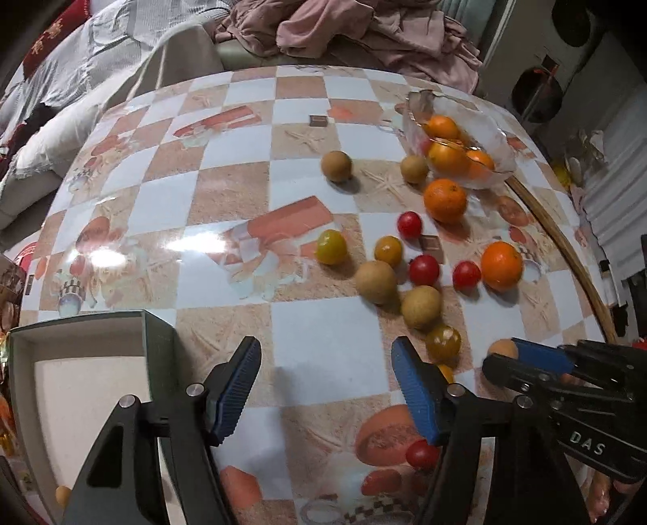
The camera sees the orange-brown fruit at (445, 199) at a depth of 166 mm.
Measured across, the brown fruit at (335, 162) comes to 24 mm.
The estimated depth of the brown fruit at (335, 162) from the camera is 177 mm.
The camera is separated from the small yellow-brown tomato at (387, 250) by 153 mm.
The depth of the tan round fruit at (423, 301) is 138 mm.
